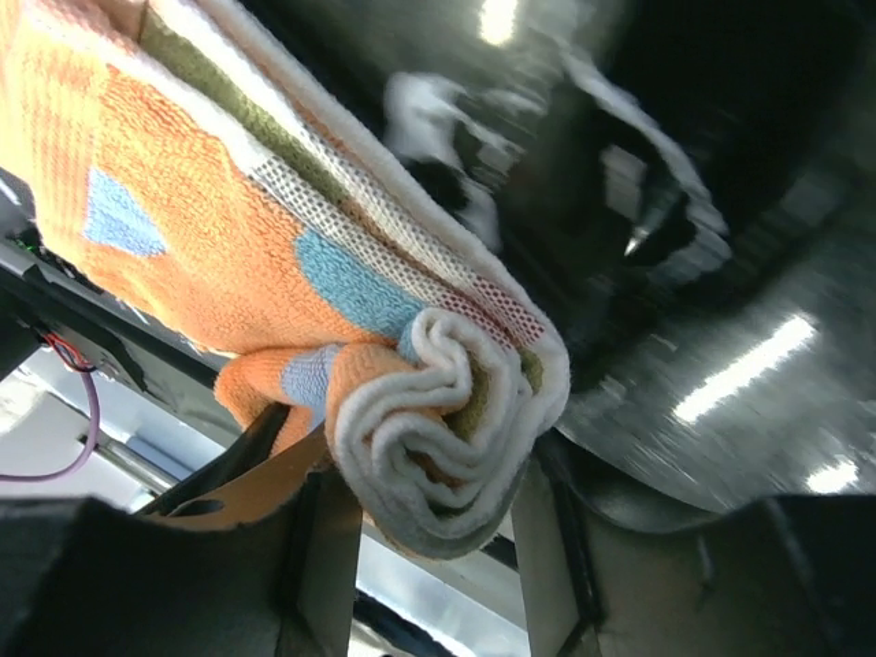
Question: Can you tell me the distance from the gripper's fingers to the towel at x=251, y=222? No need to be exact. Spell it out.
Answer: seventy millimetres

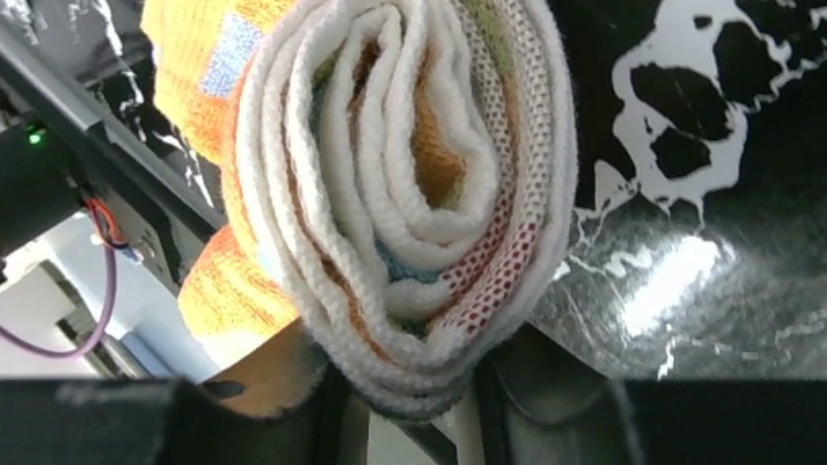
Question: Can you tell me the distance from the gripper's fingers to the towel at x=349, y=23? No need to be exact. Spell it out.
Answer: seventy millimetres

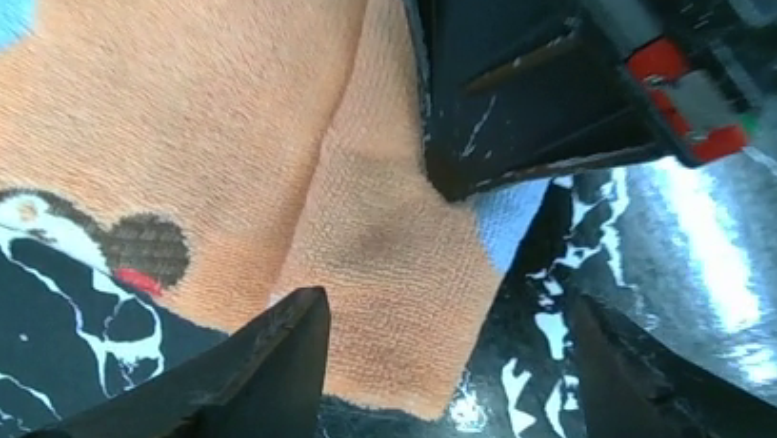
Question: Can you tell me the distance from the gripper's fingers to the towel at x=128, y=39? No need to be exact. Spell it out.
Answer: one hundred eight millimetres

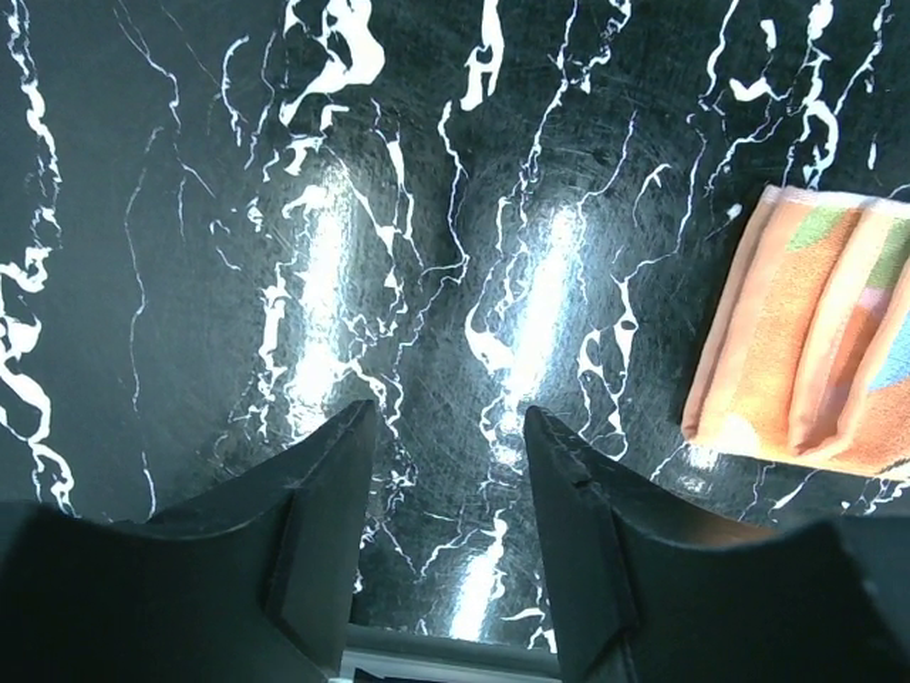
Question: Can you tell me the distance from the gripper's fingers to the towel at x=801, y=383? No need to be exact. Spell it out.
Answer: one hundred ninety-five millimetres

